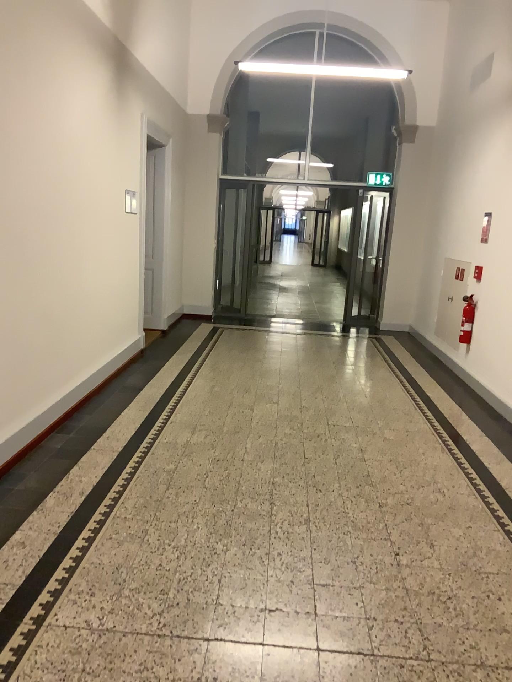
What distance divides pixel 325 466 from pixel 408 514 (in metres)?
0.69

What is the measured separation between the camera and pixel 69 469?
3.35m

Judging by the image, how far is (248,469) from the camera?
3.53 meters

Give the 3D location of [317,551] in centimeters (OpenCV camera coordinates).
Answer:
(30, 103, 269)

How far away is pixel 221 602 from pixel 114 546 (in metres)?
0.63

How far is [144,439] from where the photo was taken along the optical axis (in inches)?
152

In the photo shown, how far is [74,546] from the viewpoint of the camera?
260 cm

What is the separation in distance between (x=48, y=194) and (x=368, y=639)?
3.07m

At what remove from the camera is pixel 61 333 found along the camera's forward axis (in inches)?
157

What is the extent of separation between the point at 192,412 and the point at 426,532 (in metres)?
2.11

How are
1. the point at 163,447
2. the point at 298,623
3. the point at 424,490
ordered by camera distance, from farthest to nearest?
the point at 163,447 → the point at 424,490 → the point at 298,623

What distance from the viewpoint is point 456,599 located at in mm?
2389

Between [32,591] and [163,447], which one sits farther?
[163,447]

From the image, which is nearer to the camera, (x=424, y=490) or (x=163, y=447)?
(x=424, y=490)

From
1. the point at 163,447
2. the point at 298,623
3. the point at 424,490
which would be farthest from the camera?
the point at 163,447

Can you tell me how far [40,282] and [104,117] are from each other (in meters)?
1.87

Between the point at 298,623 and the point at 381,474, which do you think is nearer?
the point at 298,623

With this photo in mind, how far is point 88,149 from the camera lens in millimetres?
4344

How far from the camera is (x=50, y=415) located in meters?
3.88

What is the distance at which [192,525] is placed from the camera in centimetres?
285

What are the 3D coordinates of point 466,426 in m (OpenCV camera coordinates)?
(1.68, 0.74, 4.50)

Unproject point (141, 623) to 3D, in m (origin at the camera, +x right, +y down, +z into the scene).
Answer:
(-0.43, 1.09, 2.13)

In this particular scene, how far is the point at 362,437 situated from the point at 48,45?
11.0 feet
